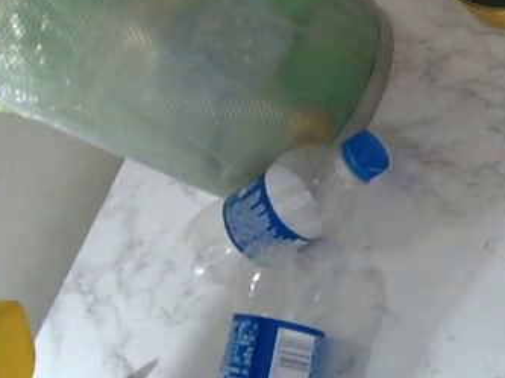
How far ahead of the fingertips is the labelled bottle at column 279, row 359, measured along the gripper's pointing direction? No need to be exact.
17 centimeters

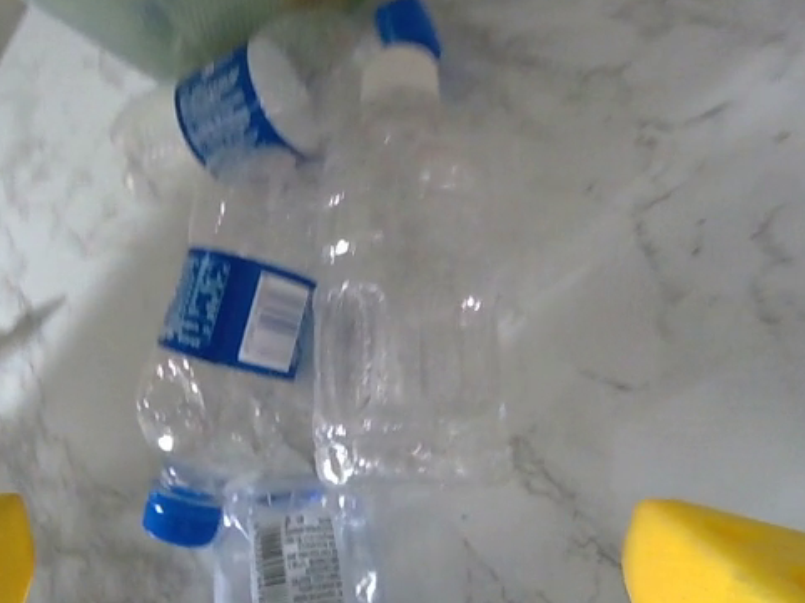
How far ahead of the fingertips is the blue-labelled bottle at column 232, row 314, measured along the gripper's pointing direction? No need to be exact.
14 centimeters

